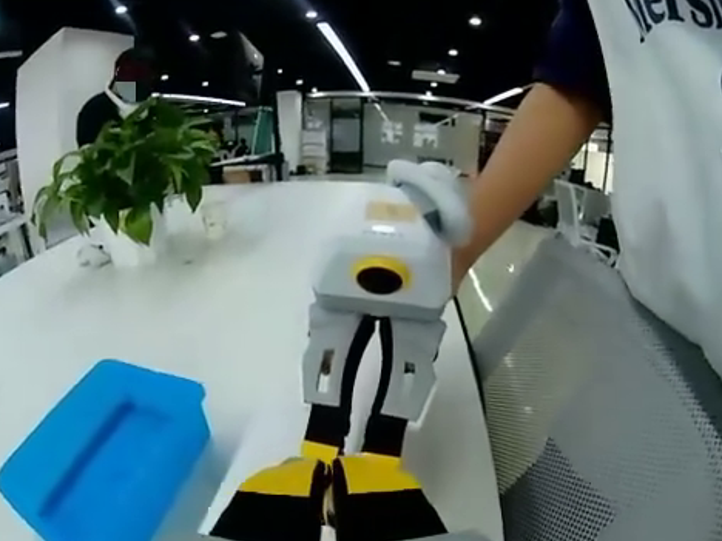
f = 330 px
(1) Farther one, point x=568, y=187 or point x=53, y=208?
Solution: Point x=568, y=187.
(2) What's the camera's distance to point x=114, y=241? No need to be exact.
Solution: 536 mm.
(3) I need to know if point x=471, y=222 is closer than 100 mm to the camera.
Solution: No.
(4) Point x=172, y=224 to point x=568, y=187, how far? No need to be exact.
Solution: 2122 mm.
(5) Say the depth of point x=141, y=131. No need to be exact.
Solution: 479 mm.
